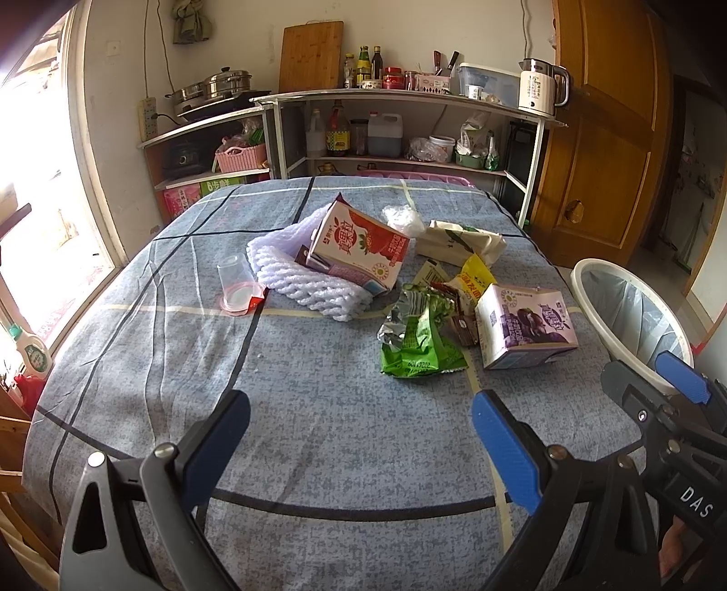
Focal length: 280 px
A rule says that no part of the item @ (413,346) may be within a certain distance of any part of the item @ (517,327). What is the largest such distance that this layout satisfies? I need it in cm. 1.2 cm.
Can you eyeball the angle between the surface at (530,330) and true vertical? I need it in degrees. 77 degrees.
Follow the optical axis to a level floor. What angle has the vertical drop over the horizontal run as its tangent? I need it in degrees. 40 degrees.
